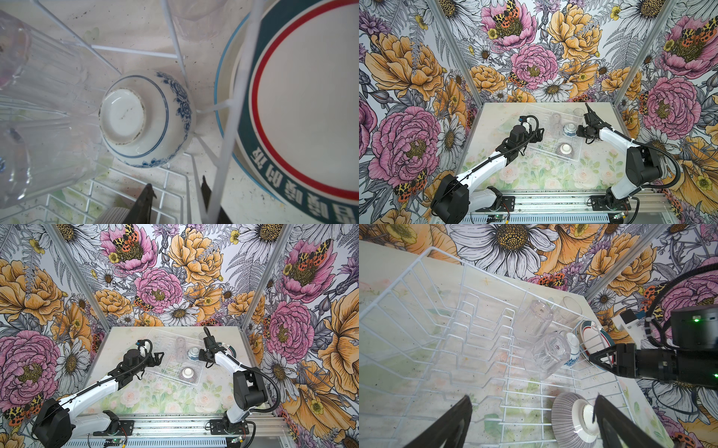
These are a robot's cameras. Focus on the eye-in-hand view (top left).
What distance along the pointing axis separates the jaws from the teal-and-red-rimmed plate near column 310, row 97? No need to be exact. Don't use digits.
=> five centimetres
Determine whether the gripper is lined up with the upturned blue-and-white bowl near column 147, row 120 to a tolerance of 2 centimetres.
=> no
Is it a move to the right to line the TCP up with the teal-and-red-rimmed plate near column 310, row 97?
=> yes
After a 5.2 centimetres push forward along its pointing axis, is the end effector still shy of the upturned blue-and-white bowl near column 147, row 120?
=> no
